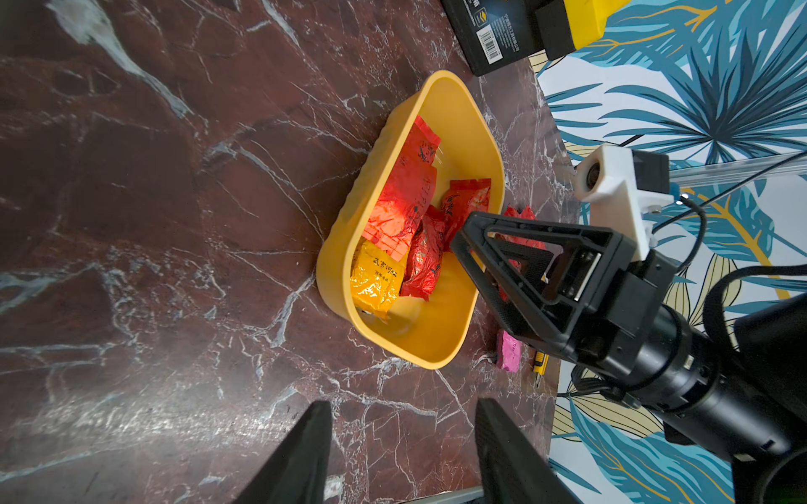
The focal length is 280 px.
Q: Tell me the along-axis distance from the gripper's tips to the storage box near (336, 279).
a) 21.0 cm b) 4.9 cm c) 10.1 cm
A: c)
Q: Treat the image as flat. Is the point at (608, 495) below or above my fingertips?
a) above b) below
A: b)
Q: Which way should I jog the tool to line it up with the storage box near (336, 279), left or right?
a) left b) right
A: a)
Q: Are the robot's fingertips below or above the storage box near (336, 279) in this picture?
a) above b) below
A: b)
